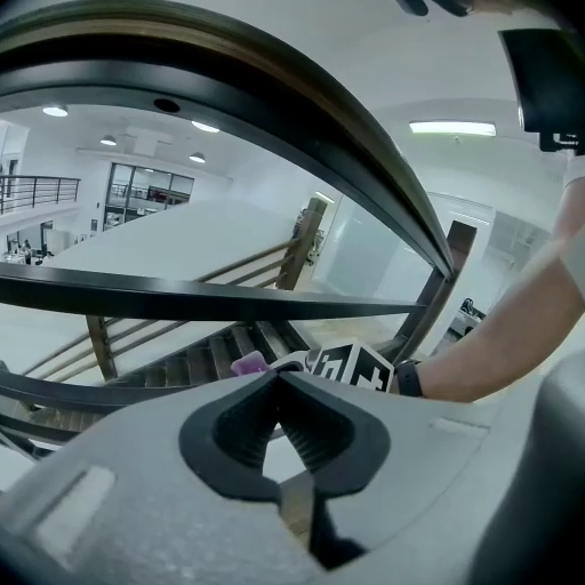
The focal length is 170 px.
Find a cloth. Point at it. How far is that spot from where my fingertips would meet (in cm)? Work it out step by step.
Where the fingertips would meet: at (286, 367), depth ≈ 11.0 cm
Cloth: at (247, 367), depth ≈ 24.7 cm
Forward = object depth − fingertip depth = 24.7 − 11.0 = 13.7 cm
Right of the fingertips ≈ -4.9 cm
Down from the fingertips ≈ 6.7 cm
Distance = √(forward² + right² + down²) = √(13.7² + (-4.9)² + 6.7²) = 16.0 cm
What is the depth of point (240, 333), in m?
1.773
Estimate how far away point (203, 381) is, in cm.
141.2
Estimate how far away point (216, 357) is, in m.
1.559
